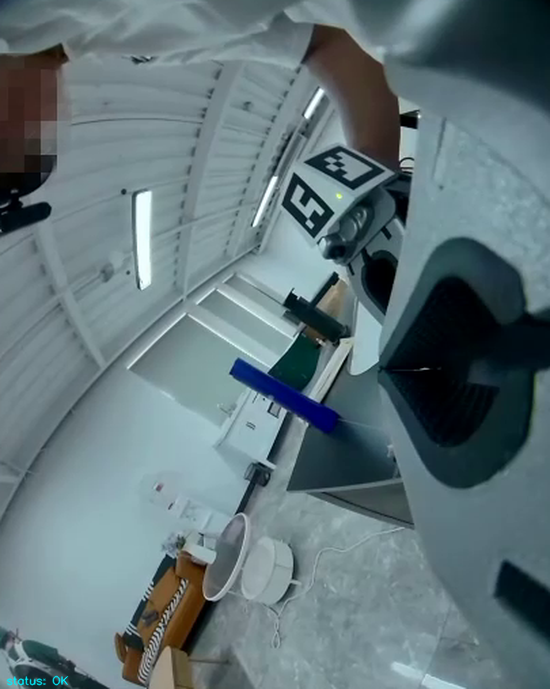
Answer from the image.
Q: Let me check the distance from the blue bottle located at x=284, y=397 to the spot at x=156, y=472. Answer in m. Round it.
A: 2.9 meters
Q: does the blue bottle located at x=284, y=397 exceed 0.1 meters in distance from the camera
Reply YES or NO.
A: YES
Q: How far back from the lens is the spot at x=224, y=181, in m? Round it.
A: 2.9 meters
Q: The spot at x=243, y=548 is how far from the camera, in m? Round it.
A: 0.8 meters
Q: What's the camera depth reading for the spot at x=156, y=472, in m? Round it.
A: 2.1 meters
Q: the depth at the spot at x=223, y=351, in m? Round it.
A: 3.7 meters
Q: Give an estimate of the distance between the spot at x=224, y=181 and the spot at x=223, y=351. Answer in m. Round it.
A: 2.9 meters
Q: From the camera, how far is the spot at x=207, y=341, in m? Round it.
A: 3.7 meters
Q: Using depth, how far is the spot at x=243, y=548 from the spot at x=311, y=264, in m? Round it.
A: 5.9 meters
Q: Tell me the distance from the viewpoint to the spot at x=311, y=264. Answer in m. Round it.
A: 5.5 meters
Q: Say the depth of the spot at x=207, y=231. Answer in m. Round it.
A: 3.5 meters
